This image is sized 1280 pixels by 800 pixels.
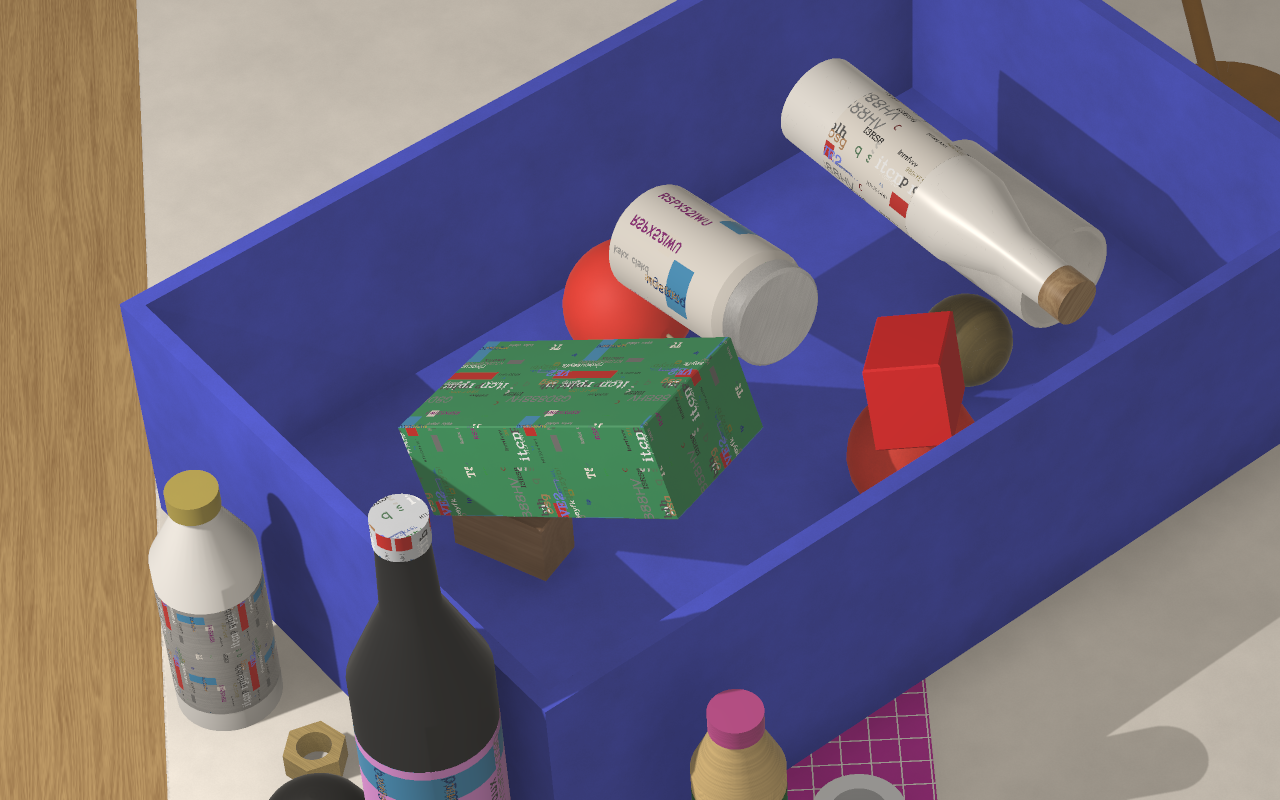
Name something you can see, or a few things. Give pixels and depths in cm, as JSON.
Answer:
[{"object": "nut", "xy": [311, 743], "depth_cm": 213.9}, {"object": "jar", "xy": [713, 274], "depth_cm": 218.6}]

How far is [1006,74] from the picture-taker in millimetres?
2415

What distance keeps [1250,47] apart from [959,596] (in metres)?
0.578

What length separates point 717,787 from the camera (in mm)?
1972

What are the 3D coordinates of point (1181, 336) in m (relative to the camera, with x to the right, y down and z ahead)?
(0.304, -0.036, 2.130)

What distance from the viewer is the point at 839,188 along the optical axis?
2.449 metres

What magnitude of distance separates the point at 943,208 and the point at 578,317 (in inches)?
9.28

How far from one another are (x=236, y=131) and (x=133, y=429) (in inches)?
36.08

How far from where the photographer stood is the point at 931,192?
223.2 centimetres

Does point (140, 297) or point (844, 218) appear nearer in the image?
point (140, 297)

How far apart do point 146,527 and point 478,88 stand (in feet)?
2.931

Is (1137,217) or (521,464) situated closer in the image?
(521,464)

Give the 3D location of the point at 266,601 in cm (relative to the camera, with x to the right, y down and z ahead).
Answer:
(-20.9, 11.3, 212.3)

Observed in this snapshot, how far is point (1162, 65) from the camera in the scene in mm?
2271

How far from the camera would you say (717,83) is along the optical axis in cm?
238.1

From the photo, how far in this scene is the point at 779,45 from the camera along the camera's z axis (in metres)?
2.400

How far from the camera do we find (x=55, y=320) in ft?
11.500
